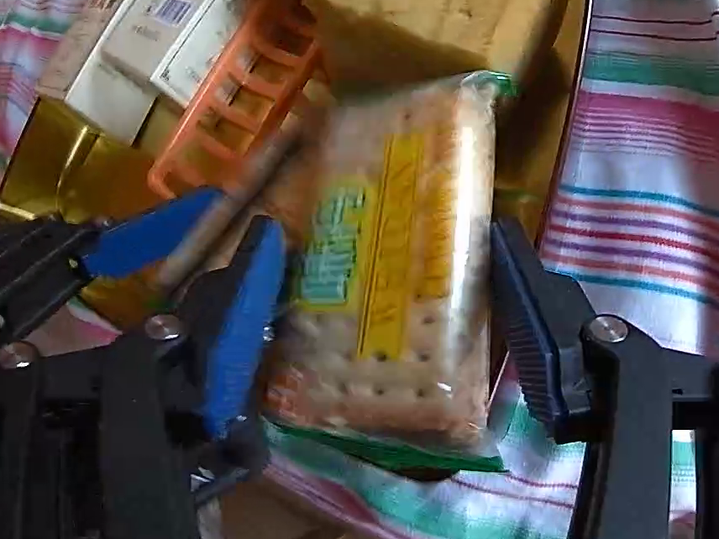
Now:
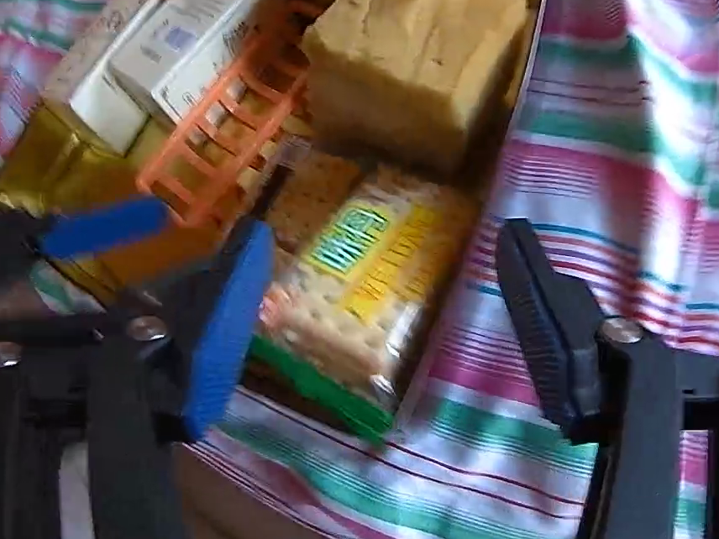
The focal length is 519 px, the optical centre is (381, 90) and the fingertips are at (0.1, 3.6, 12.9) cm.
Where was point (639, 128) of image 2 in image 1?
[717, 67]
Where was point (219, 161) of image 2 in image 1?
[236, 142]
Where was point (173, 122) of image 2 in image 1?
[180, 103]
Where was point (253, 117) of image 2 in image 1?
[269, 87]
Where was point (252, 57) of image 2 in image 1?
[260, 20]
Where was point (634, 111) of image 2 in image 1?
[706, 47]
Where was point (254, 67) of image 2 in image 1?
[264, 30]
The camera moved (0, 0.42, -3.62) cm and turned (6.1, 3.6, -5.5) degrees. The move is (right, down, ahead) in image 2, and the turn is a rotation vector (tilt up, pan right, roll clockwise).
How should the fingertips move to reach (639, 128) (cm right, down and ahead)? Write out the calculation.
In image 1: (717, 67)
Lens distortion: too large to triangulate
Depth: about 20.3 cm
Right of the camera: about 11.1 cm
Down from the camera: about 1.7 cm
From the fingertips = (right, down, depth) - fingertips = (11.1, 1.7, 20.3) - (0.1, 3.6, 12.9) = (11.0, -1.9, 7.4) cm
Between the fingers? no
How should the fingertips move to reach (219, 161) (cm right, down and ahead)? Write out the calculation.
In image 1: (236, 142)
Lens distortion: too large to triangulate
Depth: about 25.7 cm
Right of the camera: about -8.4 cm
Down from the camera: about 3.7 cm
From the fingertips = (right, down, depth) - fingertips = (-8.4, 3.7, 25.7) - (0.1, 3.6, 12.9) = (-8.5, 0.1, 12.8) cm
Between the fingers? no
